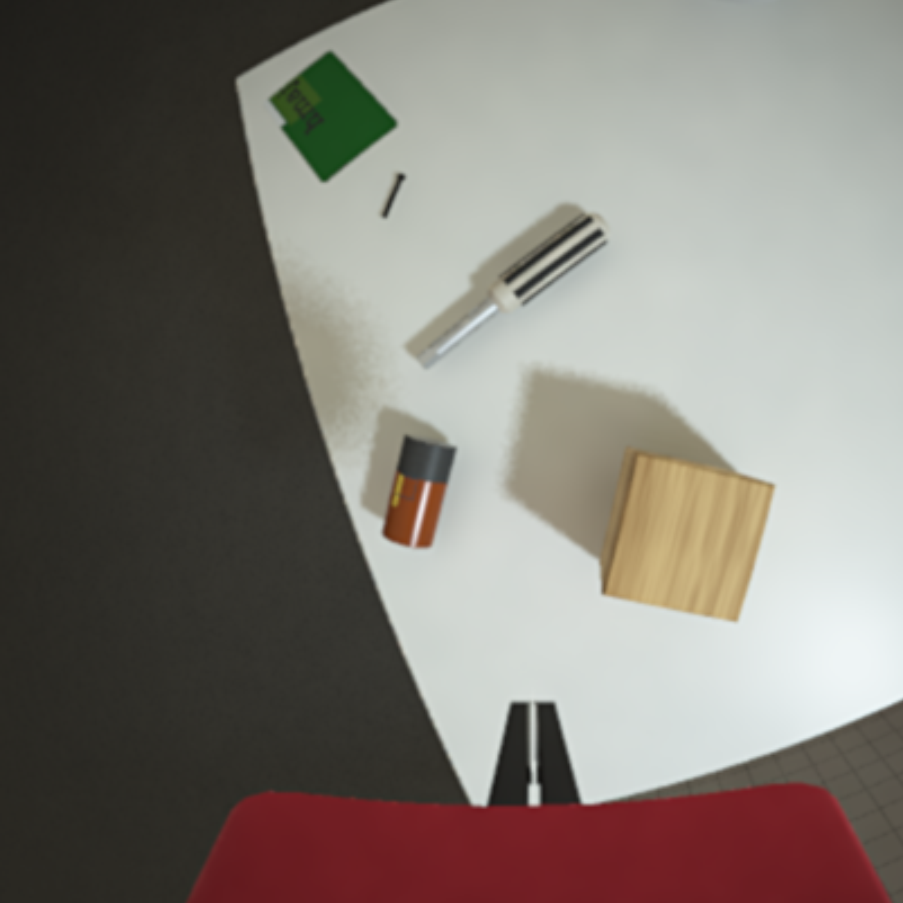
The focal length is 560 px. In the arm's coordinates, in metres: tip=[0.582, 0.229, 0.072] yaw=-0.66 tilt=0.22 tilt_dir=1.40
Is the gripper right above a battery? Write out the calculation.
Battery: pixel (417, 492)
Where the gripper would land: (556, 588)
Error right in the image: about -0.062 m
Error up in the image: about 0.052 m
Image right, in the arm's axes = (cos(yaw), sin(yaw)) = (cos(-0.66), sin(-0.66)) = (0.790, -0.613)
Image up, in the arm's axes = (-sin(yaw), cos(yaw)) = (0.613, 0.790)
Move = error right * image right + error up * image up = -0.062 * (0.790, -0.613) + 0.052 * (0.613, 0.790) = (-0.017, 0.079) m
New position = tip + move = (0.582, 0.229) + (-0.017, 0.079) = (0.565, 0.308) m
Distance to move = sqrt((-0.017)^2 + 0.079^2) = 0.081 m
Lined up (within 0.02 m)? 0.081 >= 0.02, so no
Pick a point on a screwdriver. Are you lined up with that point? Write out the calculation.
Screwdriver: pixel (525, 280)
Where the gripper would land: (556, 588)
Error right in the image: about -0.011 m
Error up in the image: about 0.148 m
Image right, in the arm's axes = (cos(yaw), sin(yaw)) = (cos(-0.66), sin(-0.66)) = (0.790, -0.613)
Image up, in the arm's axes = (-sin(yaw), cos(yaw)) = (0.613, 0.790)
Move = error right * image right + error up * image up = -0.011 * (0.790, -0.613) + 0.148 * (0.613, 0.790) = (0.082, 0.124) m
New position = tip + move = (0.582, 0.229) + (0.082, 0.124) = (0.664, 0.353) m
Distance to move = sqrt(0.082^2 + 0.124^2) = 0.149 m
Lined up (within 0.02 m)? 0.149 >= 0.02, so no
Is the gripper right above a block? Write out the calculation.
Block: pixel (683, 534)
Where the gripper would land: (556, 588)
Error right in the image: about 0.053 m
Error up in the image: about 0.038 m
Image right, in the arm's axes = (cos(yaw), sin(yaw)) = (cos(-0.66), sin(-0.66)) = (0.790, -0.613)
Image up, in the arm's axes = (-sin(yaw), cos(yaw)) = (0.613, 0.790)
Move = error right * image right + error up * image up = 0.053 * (0.790, -0.613) + 0.038 * (0.613, 0.790) = (0.065, -0.002) m
New position = tip + move = (0.582, 0.229) + (0.065, -0.002) = (0.647, 0.227) m
Distance to move = sqrt(0.065^2 + (-0.002)^2) = 0.065 m
Lined up (within 0.02 m)? 0.065 >= 0.02, so no
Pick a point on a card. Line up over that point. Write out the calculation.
Card: pixel (329, 115)
Where the gripper would land: (556, 588)
Error right in the image: about -0.124 m
Error up in the image: about 0.269 m
Image right, in the arm's axes = (cos(yaw), sin(yaw)) = (cos(-0.66), sin(-0.66)) = (0.790, -0.613)
Image up, in the arm's axes = (-sin(yaw), cos(yaw)) = (0.613, 0.790)
Move = error right * image right + error up * image up = -0.124 * (0.790, -0.613) + 0.269 * (0.613, 0.790) = (0.067, 0.289) m
New position = tip + move = (0.582, 0.229) + (0.067, 0.289) = (0.649, 0.518) m
Distance to move = sqrt(0.067^2 + 0.289^2) = 0.297 m
Lined up before the move (within 0.02 m)? 0.297 >= 0.02, so no
